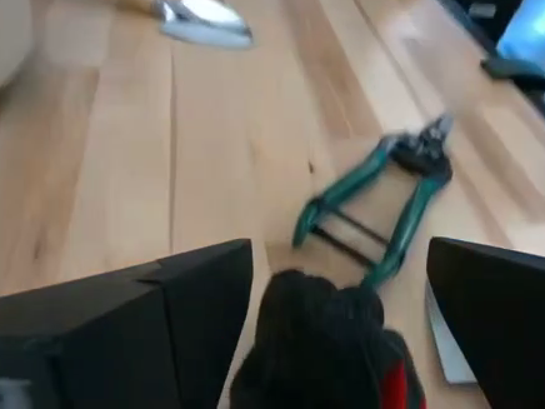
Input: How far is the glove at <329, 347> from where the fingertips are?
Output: Roughly 25mm
